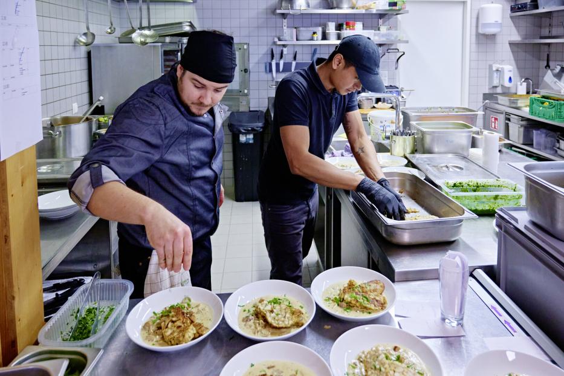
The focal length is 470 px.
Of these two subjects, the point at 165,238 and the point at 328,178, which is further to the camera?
the point at 328,178

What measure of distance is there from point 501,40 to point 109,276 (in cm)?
575

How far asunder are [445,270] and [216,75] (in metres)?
0.94

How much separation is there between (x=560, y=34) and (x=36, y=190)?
259 inches

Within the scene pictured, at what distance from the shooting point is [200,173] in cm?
183

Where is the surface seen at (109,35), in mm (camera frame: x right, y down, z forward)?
(-1926, -1701, 5238)

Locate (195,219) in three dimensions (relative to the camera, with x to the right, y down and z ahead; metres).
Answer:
(-0.35, 0.13, 1.89)

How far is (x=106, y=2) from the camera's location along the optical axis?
508cm

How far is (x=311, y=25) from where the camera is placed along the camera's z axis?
5.76m

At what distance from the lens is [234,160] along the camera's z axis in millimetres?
5418

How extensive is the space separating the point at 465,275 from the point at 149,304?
3.00 ft

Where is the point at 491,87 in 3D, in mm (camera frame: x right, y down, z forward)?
(2787, -1337, 6246)

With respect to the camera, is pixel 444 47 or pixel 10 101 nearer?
pixel 10 101

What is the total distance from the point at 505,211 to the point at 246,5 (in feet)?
15.9

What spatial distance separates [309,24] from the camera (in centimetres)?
575

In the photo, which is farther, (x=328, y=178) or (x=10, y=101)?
(x=328, y=178)

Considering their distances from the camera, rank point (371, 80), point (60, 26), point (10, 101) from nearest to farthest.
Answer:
point (10, 101) → point (371, 80) → point (60, 26)

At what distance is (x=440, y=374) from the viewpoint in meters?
1.07

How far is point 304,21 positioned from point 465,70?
225 cm

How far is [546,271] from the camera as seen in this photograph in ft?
4.44

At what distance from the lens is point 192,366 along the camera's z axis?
3.85ft

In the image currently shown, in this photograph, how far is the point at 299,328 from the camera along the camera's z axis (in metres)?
1.26

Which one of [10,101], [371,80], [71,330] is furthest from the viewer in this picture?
[371,80]
